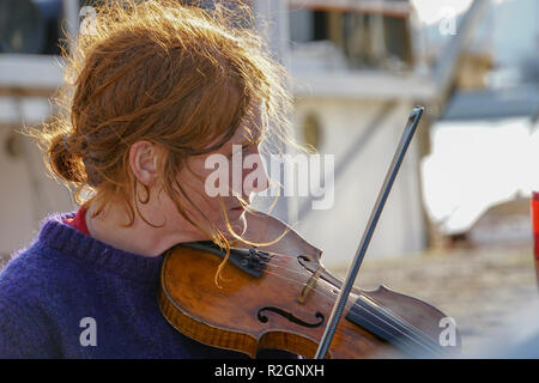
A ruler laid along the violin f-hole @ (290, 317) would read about 7 centimetres.
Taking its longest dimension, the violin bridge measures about 4 centimetres.
